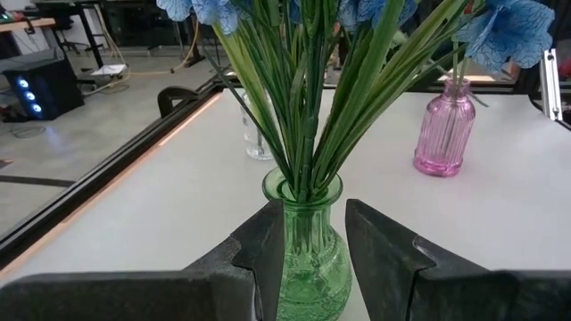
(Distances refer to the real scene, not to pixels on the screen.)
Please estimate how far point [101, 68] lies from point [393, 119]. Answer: 167.3 in
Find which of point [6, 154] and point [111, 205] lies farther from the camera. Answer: point [6, 154]
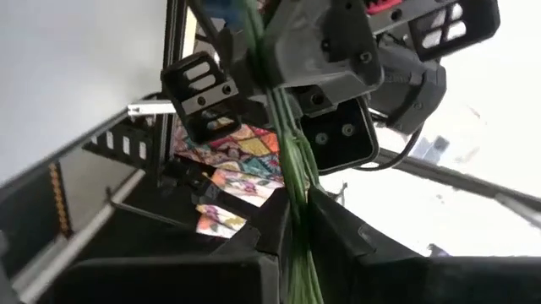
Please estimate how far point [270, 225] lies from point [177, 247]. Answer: 91.8 in
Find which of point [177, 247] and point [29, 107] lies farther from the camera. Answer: point [177, 247]
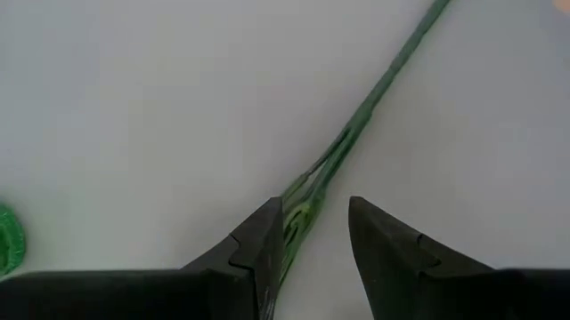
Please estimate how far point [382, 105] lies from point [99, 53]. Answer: 5.9 in
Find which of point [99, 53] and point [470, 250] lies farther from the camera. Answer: point [99, 53]
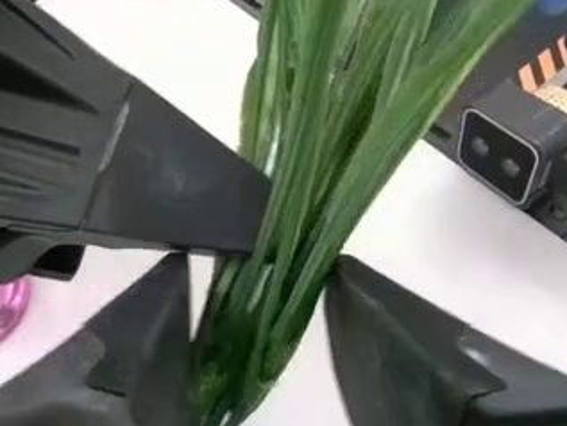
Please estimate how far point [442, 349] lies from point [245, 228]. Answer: 1.7 in
